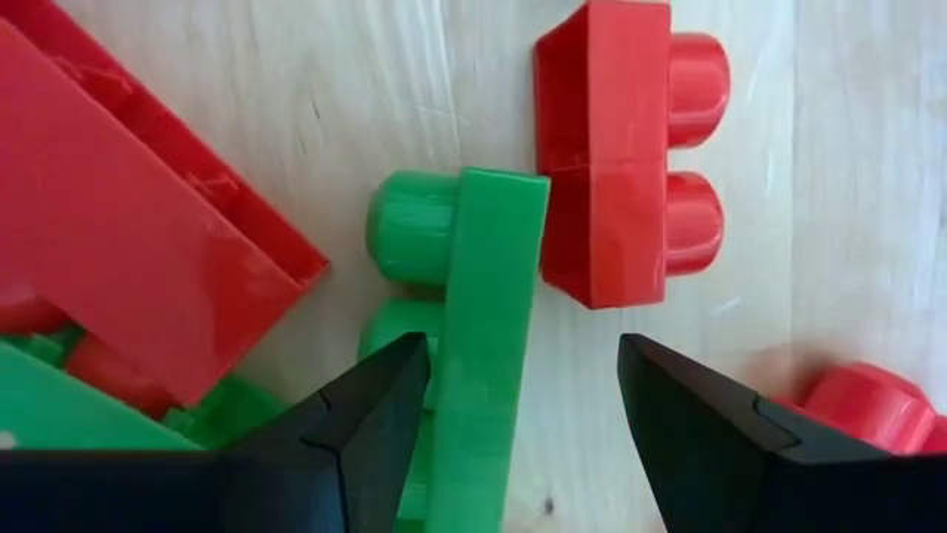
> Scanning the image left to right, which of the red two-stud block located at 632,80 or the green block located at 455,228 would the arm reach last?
the red two-stud block
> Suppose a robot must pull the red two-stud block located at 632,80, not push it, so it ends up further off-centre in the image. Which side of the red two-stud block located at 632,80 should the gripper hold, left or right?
right
